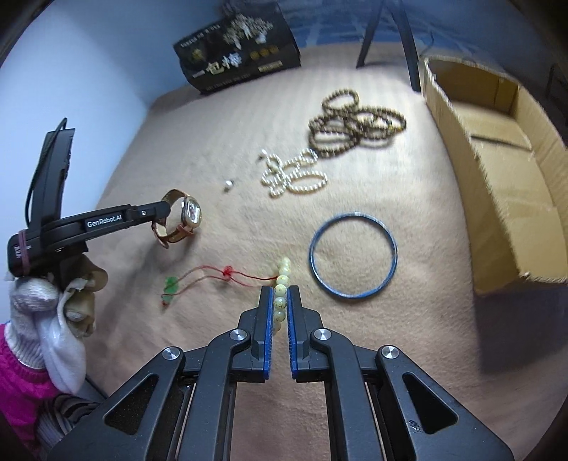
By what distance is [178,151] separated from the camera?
0.326 meters

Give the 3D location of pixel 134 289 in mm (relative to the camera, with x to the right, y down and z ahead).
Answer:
(-195, 72, 240)

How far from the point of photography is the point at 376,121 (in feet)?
0.676

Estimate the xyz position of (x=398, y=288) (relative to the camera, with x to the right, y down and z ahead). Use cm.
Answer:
(8.9, 3.9, 14.3)

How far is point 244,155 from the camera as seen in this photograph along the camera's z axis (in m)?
0.257

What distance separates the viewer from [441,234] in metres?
0.143

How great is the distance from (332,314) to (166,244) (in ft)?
0.582

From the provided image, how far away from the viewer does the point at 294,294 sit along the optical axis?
0.364 ft

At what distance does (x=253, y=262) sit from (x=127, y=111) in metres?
0.598

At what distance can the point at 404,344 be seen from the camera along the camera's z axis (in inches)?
4.93

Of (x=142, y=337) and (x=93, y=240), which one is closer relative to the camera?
(x=142, y=337)

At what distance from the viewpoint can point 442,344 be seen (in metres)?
0.113

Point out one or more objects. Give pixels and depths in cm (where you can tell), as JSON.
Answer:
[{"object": "cardboard box", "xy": [497, 170]}, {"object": "pale bead bracelet", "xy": [281, 283]}, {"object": "red cord", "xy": [227, 273]}, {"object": "blue bangle", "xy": [390, 248]}, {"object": "green pendant", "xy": [171, 283], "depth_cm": 21.9}, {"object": "pearls", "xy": [294, 173], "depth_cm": 21.8}]

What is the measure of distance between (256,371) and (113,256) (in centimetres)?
35.3

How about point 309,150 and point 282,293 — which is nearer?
point 282,293

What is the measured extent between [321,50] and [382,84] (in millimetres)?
212

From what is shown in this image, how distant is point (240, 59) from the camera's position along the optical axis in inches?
12.39

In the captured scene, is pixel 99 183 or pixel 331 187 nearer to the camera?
pixel 331 187
